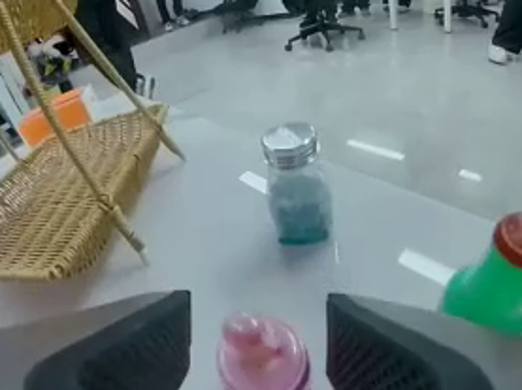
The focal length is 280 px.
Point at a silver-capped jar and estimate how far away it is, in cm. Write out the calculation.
Location: (296, 183)
Endpoints: (268, 187), (324, 180)
Span in pixels = sqrt((324 - 268)**2 + (187 - 180)**2) = 56 px
True span ~ 3.4 cm
Depth = focal length * true span / span in pixels = 280 * 3.4 / 56 = 17.0 cm
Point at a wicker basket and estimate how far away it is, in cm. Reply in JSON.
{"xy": [57, 183], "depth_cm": 31.5}
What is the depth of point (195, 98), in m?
1.932
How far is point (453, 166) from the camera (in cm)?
81.6
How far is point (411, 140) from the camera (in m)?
0.984
